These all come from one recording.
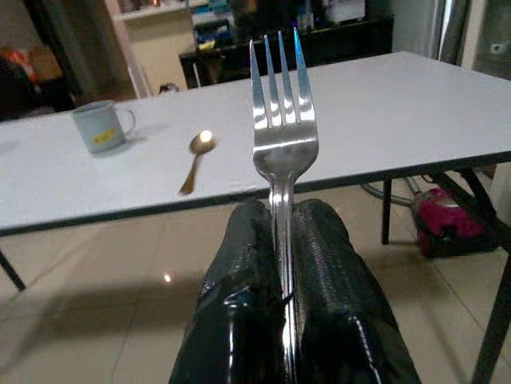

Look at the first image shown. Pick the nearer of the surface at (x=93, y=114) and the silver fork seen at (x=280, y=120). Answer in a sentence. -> The silver fork seen at (x=280, y=120) is closest.
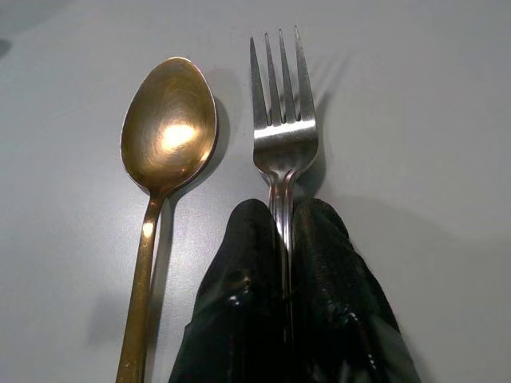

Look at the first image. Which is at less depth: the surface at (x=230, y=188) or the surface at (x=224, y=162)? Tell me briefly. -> The surface at (x=230, y=188), by the look of it.
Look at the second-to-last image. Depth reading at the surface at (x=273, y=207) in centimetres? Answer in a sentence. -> It's 10.3 centimeters away.
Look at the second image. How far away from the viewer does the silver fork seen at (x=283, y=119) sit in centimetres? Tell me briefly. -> Depth: 11.6 centimeters.
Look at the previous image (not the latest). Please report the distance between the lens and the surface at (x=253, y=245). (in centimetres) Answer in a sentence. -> It's roughly 7.1 centimeters from the lens.
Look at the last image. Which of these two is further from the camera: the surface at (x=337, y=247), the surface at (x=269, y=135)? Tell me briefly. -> Farther: the surface at (x=269, y=135)
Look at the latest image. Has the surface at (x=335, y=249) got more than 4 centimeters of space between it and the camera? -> yep
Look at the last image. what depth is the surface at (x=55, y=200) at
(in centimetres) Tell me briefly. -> Depth: 13.6 centimeters.
